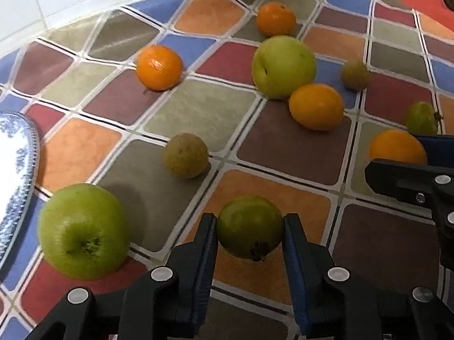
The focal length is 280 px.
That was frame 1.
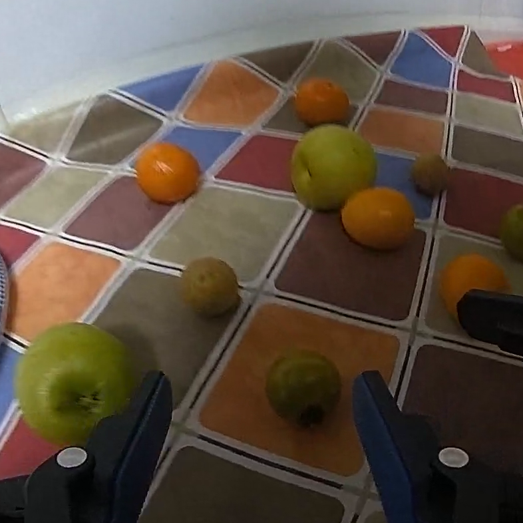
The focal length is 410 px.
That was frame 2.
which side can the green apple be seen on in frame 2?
left
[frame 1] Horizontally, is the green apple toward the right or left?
left
